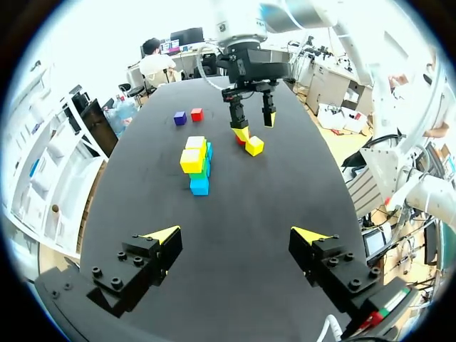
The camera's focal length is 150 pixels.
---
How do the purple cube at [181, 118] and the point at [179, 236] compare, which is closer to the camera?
the point at [179, 236]
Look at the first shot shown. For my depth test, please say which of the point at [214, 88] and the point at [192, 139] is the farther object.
the point at [214, 88]
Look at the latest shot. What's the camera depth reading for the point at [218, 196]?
about 296 millimetres
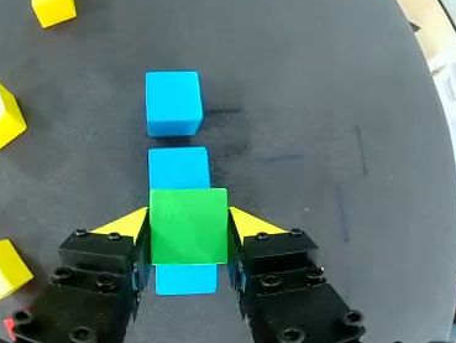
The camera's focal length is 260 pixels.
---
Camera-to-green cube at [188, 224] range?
about 92 millimetres
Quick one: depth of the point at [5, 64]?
about 133 millimetres
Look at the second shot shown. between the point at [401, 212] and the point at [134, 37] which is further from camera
the point at [401, 212]
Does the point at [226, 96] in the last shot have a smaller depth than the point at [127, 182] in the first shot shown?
yes
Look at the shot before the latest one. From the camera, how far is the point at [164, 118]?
about 462 millimetres
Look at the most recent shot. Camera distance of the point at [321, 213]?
about 170 millimetres
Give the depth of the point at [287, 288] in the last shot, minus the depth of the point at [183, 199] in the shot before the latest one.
-224 millimetres
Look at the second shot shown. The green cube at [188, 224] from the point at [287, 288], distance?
about 42 millimetres
